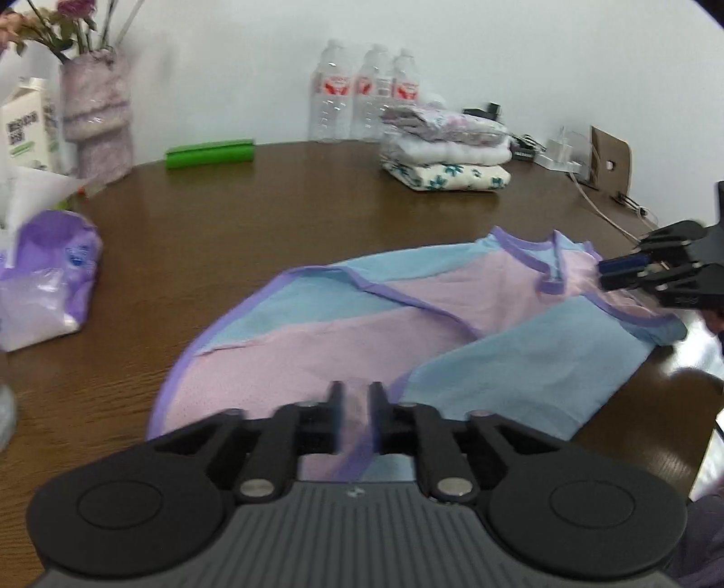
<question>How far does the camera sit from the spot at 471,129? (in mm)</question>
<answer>416 millimetres</answer>
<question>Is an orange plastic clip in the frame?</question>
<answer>no</answer>
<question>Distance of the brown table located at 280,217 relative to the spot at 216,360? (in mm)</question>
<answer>212 millimetres</answer>
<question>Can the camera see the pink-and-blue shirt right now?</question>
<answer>yes</answer>
